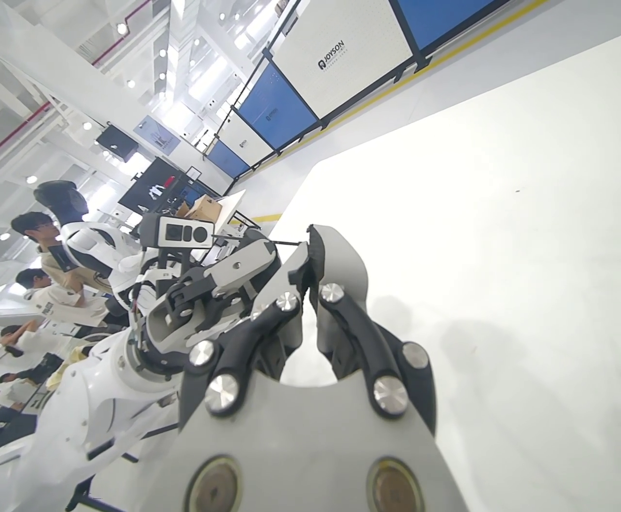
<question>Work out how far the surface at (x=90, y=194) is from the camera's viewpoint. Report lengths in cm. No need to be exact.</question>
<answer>409 cm</answer>
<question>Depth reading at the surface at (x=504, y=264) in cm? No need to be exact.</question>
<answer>21 cm</answer>
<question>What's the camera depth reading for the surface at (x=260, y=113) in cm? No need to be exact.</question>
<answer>320 cm</answer>
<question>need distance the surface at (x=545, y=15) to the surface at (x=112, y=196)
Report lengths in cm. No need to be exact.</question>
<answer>611 cm</answer>
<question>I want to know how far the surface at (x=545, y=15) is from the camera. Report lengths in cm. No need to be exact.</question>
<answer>124 cm</answer>
